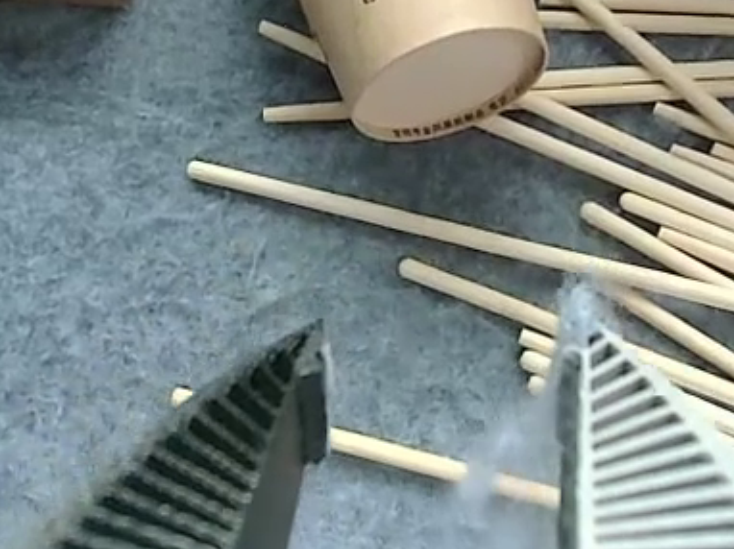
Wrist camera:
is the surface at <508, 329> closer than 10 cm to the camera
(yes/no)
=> no
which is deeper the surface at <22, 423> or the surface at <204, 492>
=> the surface at <22, 423>
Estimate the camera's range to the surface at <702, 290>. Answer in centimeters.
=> 23.1 cm
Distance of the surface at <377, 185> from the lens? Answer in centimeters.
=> 25.3 cm
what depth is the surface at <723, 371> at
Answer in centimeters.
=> 23.5 cm
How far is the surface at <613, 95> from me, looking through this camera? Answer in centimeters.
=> 24.9 cm
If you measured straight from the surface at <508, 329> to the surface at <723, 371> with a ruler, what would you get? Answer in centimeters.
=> 5.8 cm
